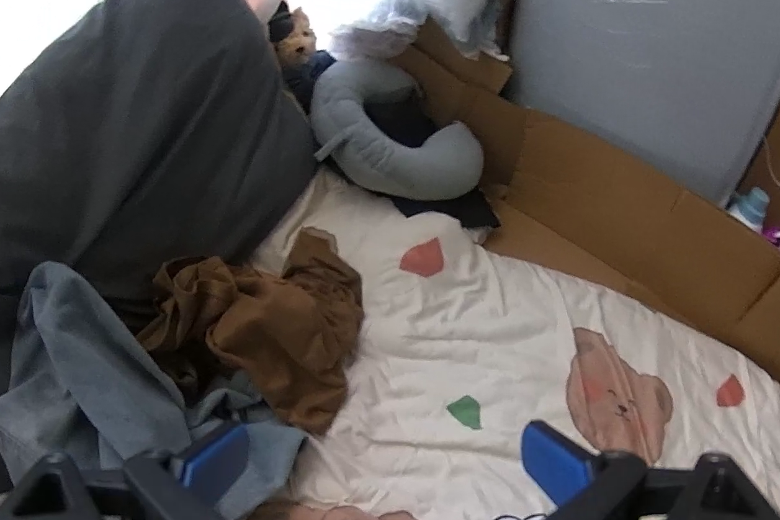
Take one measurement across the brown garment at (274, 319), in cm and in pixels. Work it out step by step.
Physical size ≈ 27.4 cm
Endpoints: (154, 283), (355, 344)
Apparent size = √((355 - 154)² + (344 - 283)²) = 210 px
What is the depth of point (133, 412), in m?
0.405
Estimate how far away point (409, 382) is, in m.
0.613
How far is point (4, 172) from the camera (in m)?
0.359
